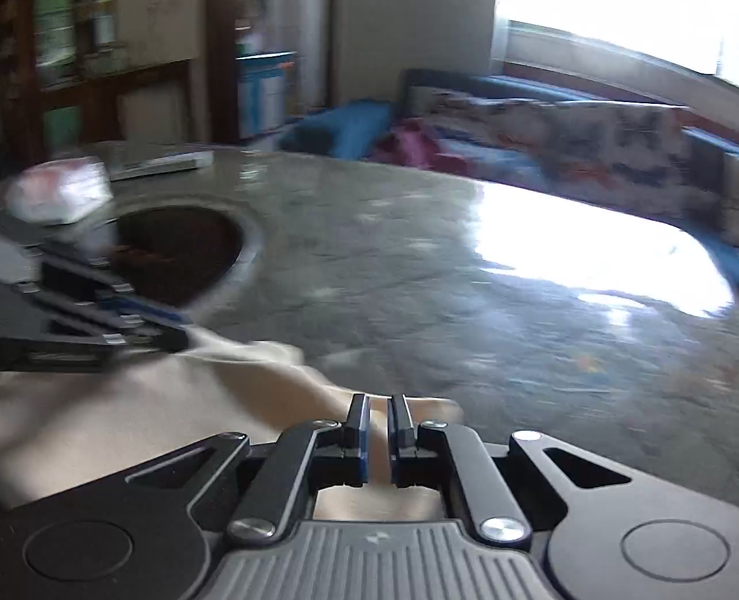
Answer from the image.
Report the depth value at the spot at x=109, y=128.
Approximately 222.6 cm

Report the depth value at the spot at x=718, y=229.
Approximately 137.9 cm

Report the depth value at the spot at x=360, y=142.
Approximately 144.5 cm

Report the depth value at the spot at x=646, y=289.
Approximately 34.8 cm

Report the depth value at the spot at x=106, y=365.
Approximately 18.0 cm

